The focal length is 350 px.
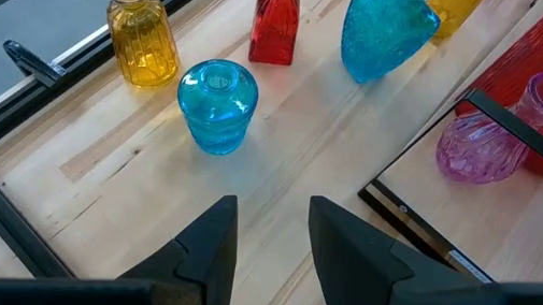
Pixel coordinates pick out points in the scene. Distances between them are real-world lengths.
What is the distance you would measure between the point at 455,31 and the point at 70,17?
1.561 m

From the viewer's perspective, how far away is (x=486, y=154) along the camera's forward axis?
0.280m

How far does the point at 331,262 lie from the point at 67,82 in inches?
14.83

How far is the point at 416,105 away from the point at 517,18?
0.227 meters

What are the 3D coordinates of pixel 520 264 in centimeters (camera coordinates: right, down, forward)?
(20.7, 9.3, 30.3)

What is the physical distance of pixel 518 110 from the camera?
0.808 feet

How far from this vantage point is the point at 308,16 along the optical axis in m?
0.452

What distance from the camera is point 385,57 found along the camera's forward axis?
365mm

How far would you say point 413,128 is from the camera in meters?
0.401

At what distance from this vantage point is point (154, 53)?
341 millimetres

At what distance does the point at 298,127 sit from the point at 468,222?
0.181 meters

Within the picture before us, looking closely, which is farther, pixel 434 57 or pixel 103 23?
pixel 103 23

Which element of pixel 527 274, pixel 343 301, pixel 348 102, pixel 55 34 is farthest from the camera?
pixel 55 34

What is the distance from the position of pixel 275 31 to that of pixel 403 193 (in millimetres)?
208

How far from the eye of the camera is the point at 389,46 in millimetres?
351

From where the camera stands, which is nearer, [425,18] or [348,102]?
[425,18]

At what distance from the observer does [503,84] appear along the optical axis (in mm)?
299

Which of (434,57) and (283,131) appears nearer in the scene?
(283,131)

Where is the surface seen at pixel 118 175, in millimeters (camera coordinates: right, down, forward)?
(-152, 23, 335)

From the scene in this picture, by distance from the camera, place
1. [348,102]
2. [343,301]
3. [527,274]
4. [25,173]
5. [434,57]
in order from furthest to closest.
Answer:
[434,57] → [348,102] → [25,173] → [527,274] → [343,301]

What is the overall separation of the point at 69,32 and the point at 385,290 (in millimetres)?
1714

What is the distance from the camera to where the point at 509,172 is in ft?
0.945

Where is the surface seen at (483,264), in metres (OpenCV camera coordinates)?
(0.174, 0.093, 0.298)
